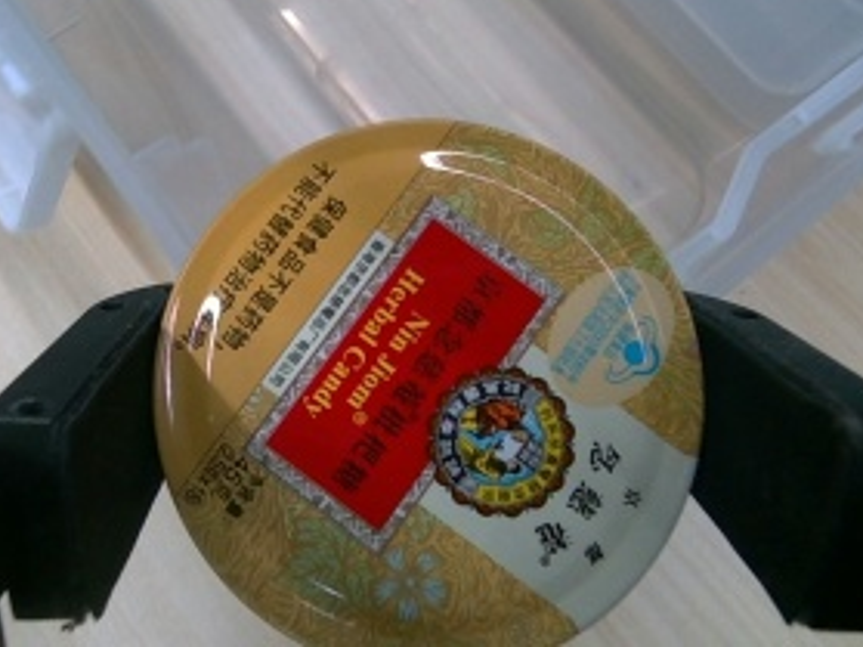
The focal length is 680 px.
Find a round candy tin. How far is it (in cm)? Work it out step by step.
Pixel: (434, 403)
Edges: (159, 379), (700, 387)
Size in the image = √((700 − 159)² + (387 − 379)²) = 541 px
True size ≈ 5.9 cm
Depth = focal length × true size / size in the image = 680 × 5.9 / 541 = 7.4 cm
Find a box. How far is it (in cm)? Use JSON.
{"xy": [719, 44], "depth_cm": 27.7}
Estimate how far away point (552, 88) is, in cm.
27.0
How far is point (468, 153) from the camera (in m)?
0.08
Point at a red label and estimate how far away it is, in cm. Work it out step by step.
Pixel: (453, 311)
Edges: (322, 487), (488, 259)
Size in the image = √((488 − 322)² + (487 − 259)²) = 282 px
True size ≈ 3.1 cm
Depth = focal length × true size / size in the image = 680 × 3.1 / 282 = 7.5 cm
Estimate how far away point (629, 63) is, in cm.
27.4
